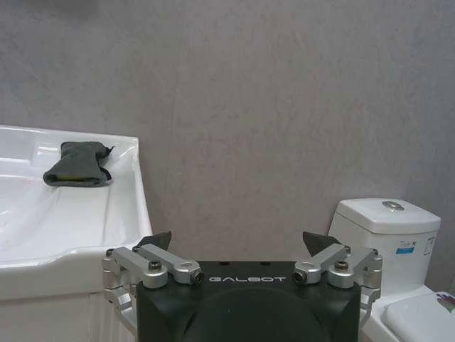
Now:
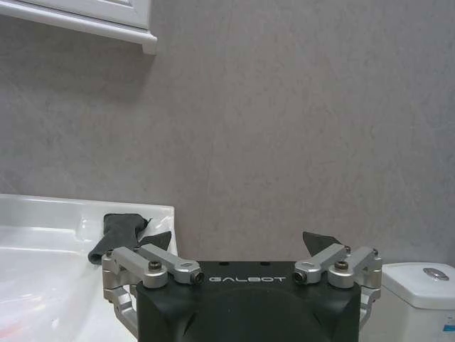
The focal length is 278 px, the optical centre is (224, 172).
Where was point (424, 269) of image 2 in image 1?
[382, 202]
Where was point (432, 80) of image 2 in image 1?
[399, 13]
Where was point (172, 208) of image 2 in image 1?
[136, 139]
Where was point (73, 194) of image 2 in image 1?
[24, 122]
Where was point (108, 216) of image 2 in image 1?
[65, 143]
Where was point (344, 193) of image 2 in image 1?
[311, 128]
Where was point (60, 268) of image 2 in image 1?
[12, 194]
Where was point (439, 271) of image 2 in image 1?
[395, 203]
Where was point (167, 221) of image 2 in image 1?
[131, 151]
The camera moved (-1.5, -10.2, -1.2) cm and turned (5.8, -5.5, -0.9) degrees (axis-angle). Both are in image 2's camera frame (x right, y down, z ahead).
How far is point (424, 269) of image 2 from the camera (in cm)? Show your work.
Match in image 1: (382, 202)
Lens distortion: small
With the camera's turn undone = (382, 202) rotated by (-5.8, 5.5, 0.9) degrees = (422, 237)
Disparity in y = 237 - 269 = -32 px
Pixels from centre = 237 - 172 = 65 px
Depth = (focal length * move down - pixels from centre * move ahead) / disparity = (278 * (-10.2) - 65 * (-1.2)) / (-32) = (-2835.6 - (-78)) / (-32) = -2757.6 / (-32) = 86.2 cm
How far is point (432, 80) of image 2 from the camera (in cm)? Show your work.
Match in image 1: (399, 13)
Lens distortion: small
With the camera's turn undone = (399, 13) rotated by (-5.8, 5.5, 0.9) degrees = (431, 42)
Disparity in y = 42 - 80 = -38 px
Pixels from centre = 42 - 172 = -130 px
Depth = (focal length * move down - pixels from centre * move ahead) / disparity = (278 * (-10.2) - (-130) * (-1.2)) / (-38) = (-2835.6 - 156) / (-38) = -2991.6 / (-38) = 78.7 cm
